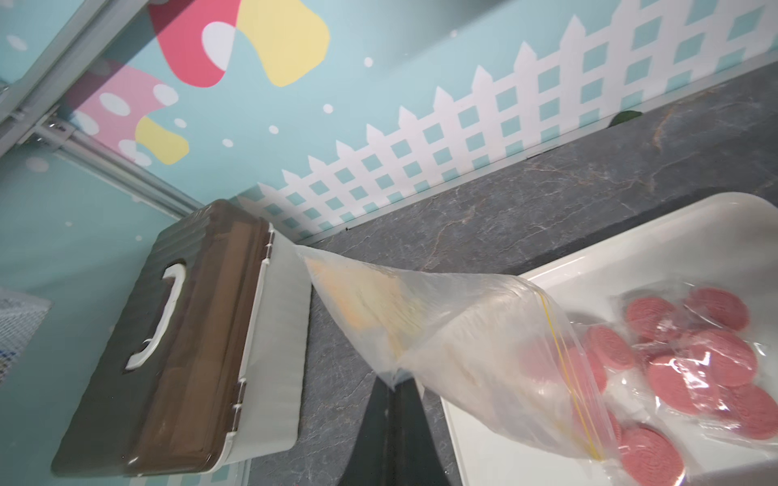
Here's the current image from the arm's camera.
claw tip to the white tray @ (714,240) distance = 41 cm.
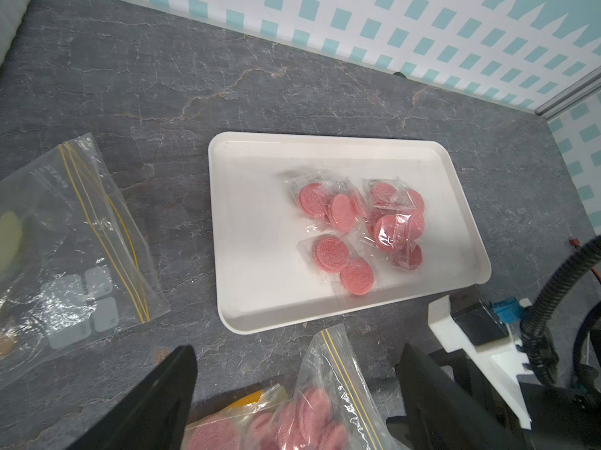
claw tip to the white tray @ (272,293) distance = 20 cm.
